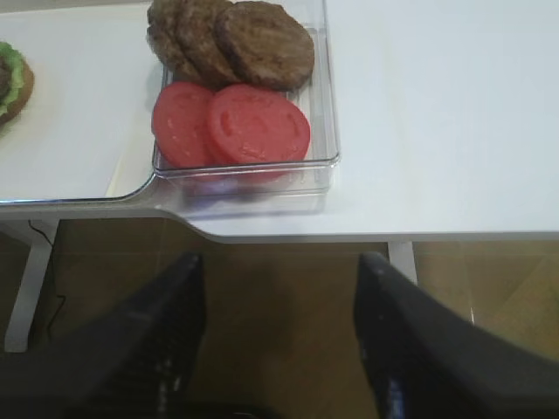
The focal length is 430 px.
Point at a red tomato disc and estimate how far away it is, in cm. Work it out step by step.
Location: (179, 122)
Edge pixels: (152, 124), (206, 124)
Size in pixels = 206 − 152 = 54 px
Physical size ≈ 4.2 cm
Distance = focal length × physical size / size in pixels = 430 × 4.2 / 54 = 33.4 cm
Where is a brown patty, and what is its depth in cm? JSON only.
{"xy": [268, 48], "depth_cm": 35.5}
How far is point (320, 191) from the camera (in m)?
0.34
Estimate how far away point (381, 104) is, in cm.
36.9
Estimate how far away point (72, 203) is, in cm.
32.5
